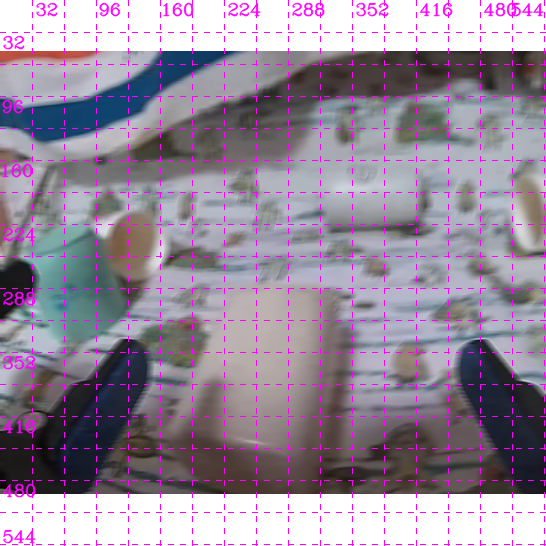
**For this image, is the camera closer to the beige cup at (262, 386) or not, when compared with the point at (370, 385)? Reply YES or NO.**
YES.

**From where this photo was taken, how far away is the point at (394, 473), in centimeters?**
16.7

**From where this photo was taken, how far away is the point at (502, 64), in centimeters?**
37.1

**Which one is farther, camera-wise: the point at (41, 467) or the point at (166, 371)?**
point at (166, 371)

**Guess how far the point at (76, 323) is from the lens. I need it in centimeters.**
30.2

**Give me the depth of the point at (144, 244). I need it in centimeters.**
42.2

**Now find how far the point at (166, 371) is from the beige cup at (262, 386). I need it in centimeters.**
13.3

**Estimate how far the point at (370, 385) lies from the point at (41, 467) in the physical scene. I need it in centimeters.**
19.9

